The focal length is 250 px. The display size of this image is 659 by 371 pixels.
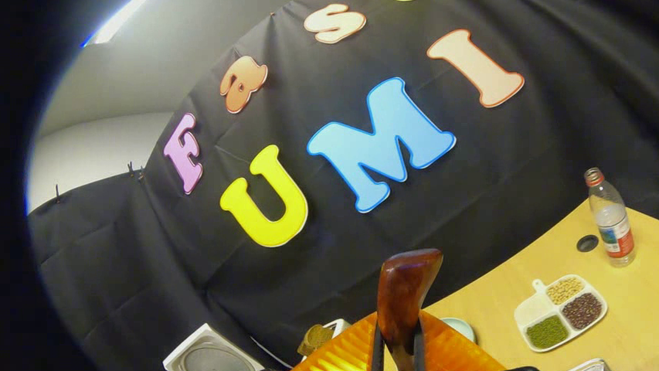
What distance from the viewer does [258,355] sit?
0.913m

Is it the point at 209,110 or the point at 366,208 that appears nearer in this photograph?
the point at 366,208

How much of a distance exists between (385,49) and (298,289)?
1.002 meters

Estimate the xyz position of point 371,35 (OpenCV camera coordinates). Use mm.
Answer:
(101, -585, 702)

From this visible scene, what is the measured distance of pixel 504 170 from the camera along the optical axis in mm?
579

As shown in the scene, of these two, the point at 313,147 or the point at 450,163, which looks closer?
the point at 450,163

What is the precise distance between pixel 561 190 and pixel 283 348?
4.369 feet

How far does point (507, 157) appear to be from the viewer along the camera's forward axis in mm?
570

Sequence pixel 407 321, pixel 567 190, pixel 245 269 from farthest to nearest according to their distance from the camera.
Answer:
1. pixel 245 269
2. pixel 567 190
3. pixel 407 321

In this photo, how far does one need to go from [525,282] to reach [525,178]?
1.152ft

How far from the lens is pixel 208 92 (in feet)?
3.251

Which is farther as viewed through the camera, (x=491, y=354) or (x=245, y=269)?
(x=245, y=269)

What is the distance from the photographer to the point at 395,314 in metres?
0.086

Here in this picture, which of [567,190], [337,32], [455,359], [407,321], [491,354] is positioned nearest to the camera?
[455,359]

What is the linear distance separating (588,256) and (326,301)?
0.842 m

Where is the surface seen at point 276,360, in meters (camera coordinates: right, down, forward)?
(-0.345, 0.949, 0.930)

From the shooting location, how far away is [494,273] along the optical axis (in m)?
0.505

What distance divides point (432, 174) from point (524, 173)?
11.17 inches

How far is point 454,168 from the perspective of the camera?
642 millimetres

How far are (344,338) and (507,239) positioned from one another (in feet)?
2.390

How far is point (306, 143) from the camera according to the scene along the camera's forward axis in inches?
31.97

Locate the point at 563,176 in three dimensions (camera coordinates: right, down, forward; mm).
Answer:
(674, -51, 490)

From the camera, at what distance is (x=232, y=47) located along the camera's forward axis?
943mm
